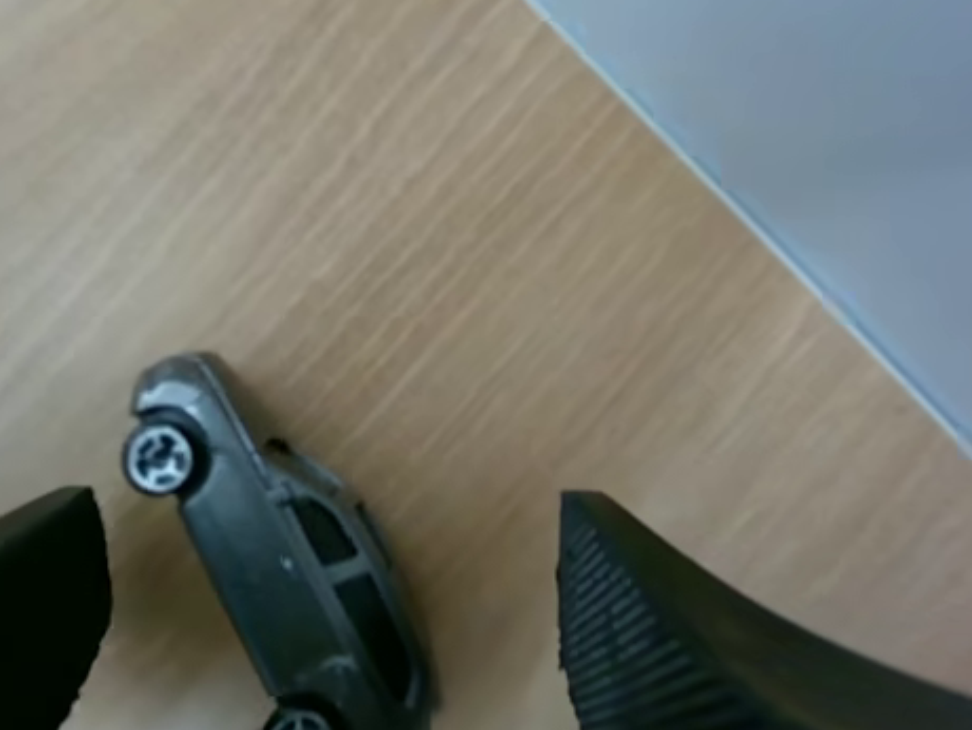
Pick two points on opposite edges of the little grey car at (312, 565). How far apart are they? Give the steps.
Physical size ~ 2.3 cm
Opposite edges: (224, 608), (378, 534)
Size in the image = sqrt((378 - 224)**2 + (608 - 534)**2) = 171 px
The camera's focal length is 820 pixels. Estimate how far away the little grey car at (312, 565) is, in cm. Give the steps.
Distance = focal length * physical size / size in the image = 820 * 2.3 / 171 = 11.0 cm
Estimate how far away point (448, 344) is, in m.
0.131
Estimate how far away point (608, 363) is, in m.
0.132
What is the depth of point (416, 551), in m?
0.127
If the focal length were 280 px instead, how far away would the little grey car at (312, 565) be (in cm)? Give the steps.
Distance = focal length * physical size / size in the image = 280 * 2.3 / 171 = 3.8 cm
